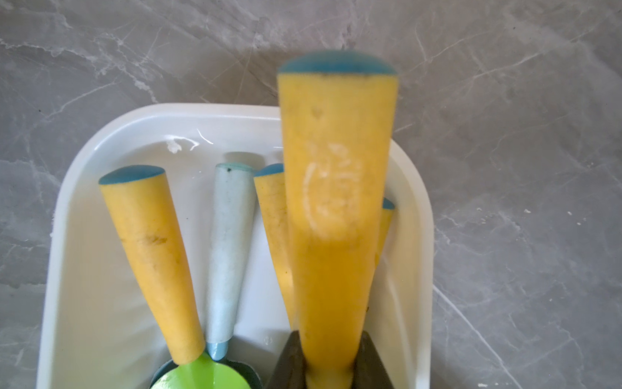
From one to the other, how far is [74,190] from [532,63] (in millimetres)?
283

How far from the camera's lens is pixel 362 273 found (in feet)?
0.211

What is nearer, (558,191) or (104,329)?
(104,329)

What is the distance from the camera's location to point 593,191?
16.8 cm

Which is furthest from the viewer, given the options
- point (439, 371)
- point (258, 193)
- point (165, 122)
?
point (439, 371)

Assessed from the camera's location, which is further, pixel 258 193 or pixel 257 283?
pixel 257 283

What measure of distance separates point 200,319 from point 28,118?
0.184 meters

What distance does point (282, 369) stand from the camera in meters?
0.072

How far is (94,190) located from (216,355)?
11.0 cm

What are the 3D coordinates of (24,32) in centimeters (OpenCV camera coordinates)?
(-20.7, -10.9, 19.4)

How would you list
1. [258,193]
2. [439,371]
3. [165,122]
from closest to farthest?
1. [165,122]
2. [258,193]
3. [439,371]

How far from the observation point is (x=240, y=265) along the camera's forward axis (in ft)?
0.512

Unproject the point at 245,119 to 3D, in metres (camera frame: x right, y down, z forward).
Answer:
(-0.029, -0.031, 0.115)

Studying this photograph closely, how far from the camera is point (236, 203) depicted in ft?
0.487

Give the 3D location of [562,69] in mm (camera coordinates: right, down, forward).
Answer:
(182, -84, 175)

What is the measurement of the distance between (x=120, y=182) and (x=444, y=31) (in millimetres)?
219

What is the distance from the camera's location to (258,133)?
12.7 centimetres

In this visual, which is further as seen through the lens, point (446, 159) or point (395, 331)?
point (446, 159)

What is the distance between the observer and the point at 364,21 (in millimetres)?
183

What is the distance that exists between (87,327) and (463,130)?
9.50 inches

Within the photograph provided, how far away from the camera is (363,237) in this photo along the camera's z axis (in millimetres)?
59

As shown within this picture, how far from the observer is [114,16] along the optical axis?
7.54 inches

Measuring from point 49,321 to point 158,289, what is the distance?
39 mm
